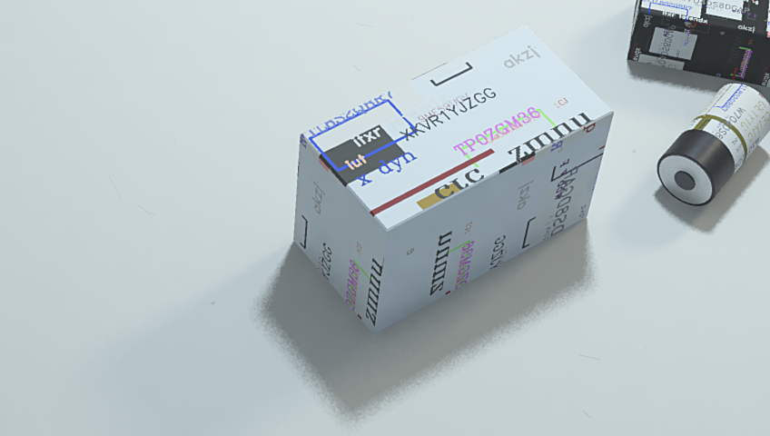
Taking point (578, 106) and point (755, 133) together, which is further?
point (755, 133)

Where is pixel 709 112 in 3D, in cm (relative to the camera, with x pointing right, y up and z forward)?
(16.2, 5.3, 93.5)

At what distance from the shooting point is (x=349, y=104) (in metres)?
0.960

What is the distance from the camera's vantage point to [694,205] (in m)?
0.932

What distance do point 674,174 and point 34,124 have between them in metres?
0.320

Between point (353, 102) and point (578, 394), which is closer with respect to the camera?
point (578, 394)

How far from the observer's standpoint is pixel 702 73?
3.253 ft

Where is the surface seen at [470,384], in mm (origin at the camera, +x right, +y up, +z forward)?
(39, -77, 858)

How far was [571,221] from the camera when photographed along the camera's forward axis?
917 millimetres

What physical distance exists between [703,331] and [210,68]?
0.287m

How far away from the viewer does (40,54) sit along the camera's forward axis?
0.965 metres

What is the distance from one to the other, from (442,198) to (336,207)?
0.169 feet

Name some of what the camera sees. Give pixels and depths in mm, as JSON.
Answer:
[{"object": "battery", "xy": [715, 144], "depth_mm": 918}]

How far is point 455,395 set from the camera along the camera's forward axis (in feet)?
2.800

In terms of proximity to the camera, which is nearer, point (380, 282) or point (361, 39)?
point (380, 282)

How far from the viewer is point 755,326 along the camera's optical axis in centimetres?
89.1

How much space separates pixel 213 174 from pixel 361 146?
0.374ft

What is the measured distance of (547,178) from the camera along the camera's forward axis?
2.851ft
